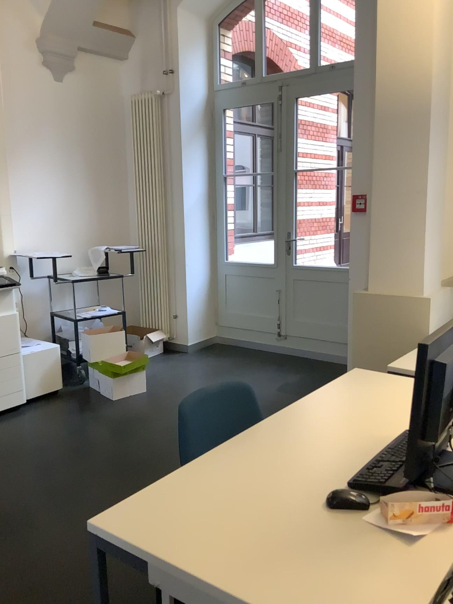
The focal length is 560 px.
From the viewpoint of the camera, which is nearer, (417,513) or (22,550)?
(417,513)

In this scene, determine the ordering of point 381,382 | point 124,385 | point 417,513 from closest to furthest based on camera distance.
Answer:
point 417,513, point 381,382, point 124,385

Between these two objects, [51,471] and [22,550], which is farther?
[51,471]

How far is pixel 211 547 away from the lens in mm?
1297

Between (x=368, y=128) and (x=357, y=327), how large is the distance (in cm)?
161

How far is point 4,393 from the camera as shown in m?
4.15

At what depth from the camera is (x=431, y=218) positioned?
11.1 ft

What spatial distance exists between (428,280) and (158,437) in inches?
79.0

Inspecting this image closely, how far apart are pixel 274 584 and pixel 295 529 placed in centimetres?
21

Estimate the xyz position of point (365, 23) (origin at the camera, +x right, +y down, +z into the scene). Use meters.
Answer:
(1.06, -2.11, 4.19)

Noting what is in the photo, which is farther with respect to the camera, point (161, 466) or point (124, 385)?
point (124, 385)

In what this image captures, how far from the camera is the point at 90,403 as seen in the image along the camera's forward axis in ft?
14.3

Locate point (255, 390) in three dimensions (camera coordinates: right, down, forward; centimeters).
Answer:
(25, 75, 470)

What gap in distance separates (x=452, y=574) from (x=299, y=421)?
87cm

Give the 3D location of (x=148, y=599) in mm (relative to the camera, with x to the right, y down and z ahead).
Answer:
(-295, 1127, 2127)

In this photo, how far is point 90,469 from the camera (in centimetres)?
325

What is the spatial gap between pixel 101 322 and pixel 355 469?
11.2 ft

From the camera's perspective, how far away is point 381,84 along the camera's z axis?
3.18m

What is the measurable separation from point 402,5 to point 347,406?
2.33 meters

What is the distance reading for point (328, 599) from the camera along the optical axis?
3.68 feet

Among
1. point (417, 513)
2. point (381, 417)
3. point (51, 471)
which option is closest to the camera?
point (417, 513)

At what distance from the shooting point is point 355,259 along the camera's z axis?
4358 millimetres

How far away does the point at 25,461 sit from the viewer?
3362mm
